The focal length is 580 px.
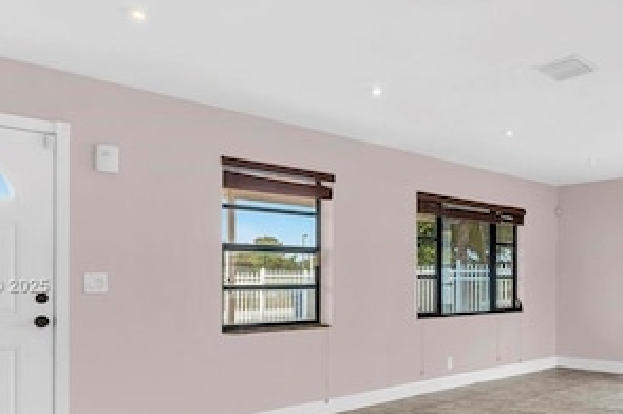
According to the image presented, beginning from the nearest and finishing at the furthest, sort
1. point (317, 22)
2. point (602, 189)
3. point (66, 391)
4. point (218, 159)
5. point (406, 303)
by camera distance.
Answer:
1. point (317, 22)
2. point (66, 391)
3. point (218, 159)
4. point (406, 303)
5. point (602, 189)

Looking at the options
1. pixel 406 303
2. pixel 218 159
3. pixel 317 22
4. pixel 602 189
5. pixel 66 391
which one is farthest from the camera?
pixel 602 189

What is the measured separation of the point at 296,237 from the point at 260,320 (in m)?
0.79

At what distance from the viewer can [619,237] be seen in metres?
6.83

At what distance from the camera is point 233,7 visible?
328 centimetres

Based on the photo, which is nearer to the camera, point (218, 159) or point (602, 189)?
point (218, 159)

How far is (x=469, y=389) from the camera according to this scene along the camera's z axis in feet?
19.7

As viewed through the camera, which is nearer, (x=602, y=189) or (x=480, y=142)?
(x=480, y=142)

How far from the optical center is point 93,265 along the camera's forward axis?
14.0ft

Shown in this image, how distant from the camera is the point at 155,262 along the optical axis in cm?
451

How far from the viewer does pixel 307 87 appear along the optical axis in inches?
172

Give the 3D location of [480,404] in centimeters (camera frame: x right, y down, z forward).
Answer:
(162, 191, 528)

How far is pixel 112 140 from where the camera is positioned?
448 cm

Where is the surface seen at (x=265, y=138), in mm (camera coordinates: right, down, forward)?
(-324, -535, 5158)

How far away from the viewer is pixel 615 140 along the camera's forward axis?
17.1 feet

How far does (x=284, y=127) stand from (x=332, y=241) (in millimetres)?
1056

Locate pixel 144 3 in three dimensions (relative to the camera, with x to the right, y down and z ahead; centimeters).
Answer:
(-76, -97, 333)

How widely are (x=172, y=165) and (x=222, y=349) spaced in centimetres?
141

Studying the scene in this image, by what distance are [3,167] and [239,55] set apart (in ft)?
5.12

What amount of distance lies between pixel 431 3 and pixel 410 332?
3.72m

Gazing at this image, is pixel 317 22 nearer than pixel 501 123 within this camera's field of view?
Yes

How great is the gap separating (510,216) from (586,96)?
3136 mm

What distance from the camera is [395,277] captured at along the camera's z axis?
5826mm
